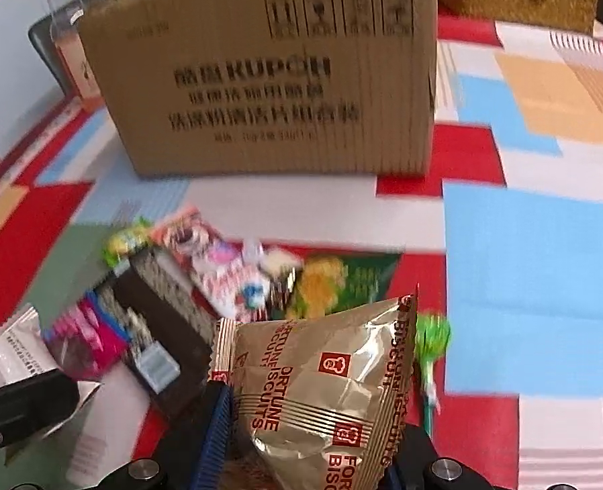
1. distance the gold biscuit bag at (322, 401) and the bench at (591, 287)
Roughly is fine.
Close to 21 centimeters.
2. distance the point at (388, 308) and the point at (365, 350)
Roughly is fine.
Close to 1 centimeter.
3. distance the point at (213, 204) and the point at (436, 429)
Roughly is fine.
Close to 21 centimeters.
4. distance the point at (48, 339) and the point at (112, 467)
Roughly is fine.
Close to 8 centimeters.
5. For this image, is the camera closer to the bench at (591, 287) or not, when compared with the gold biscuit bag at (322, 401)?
no
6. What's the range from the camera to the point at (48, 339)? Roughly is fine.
That's 20 centimeters.
